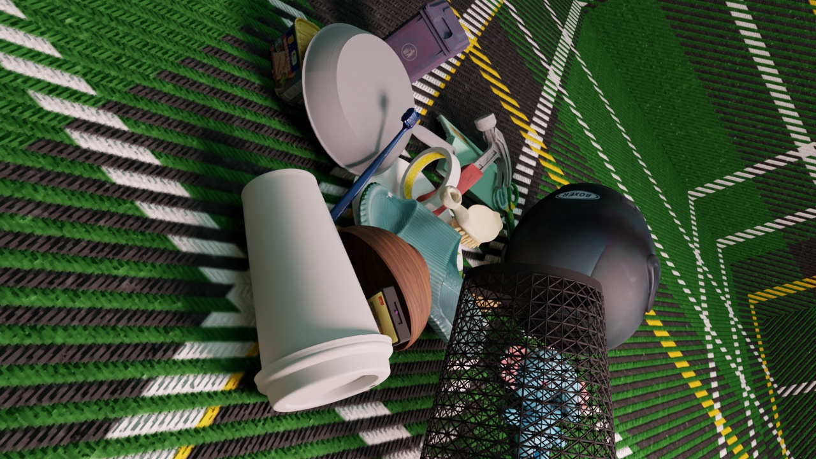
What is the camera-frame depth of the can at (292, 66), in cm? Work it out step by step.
Edge pixels: (300, 17), (282, 99)
Actual span parallel to the image plane ≈ 10.8 cm
Span in pixels = √((300 - 282)² + (99 - 17)²) = 84 px
Focal length ≈ 580 px
Depth = focal length · actual span / span in pixels = 580 · 10.8 / 84 = 74.6 cm
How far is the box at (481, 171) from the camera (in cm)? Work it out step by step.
Edge pixels: (476, 119), (503, 212)
Actual span parallel to the image plane ≈ 17.4 cm
Span in pixels = √((503 - 476)² + (212 - 119)²) = 97 px
Depth = focal length · actual span / span in pixels = 580 · 17.4 / 97 = 104.0 cm
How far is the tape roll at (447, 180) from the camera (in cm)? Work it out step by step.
Edge pixels: (445, 148), (419, 202)
Actual span parallel to the image plane ≈ 8.1 cm
Span in pixels = √((445 - 419)² + (202 - 148)²) = 60 px
Depth = focal length · actual span / span in pixels = 580 · 8.1 / 60 = 78.3 cm
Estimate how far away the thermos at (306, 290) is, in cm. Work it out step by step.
Edge pixels: (299, 169), (315, 407)
Actual span parallel to the image plane ≈ 23.8 cm
Span in pixels = √((315 - 299)² + (407 - 169)²) = 239 px
Depth = focal length · actual span / span in pixels = 580 · 23.8 / 239 = 57.8 cm
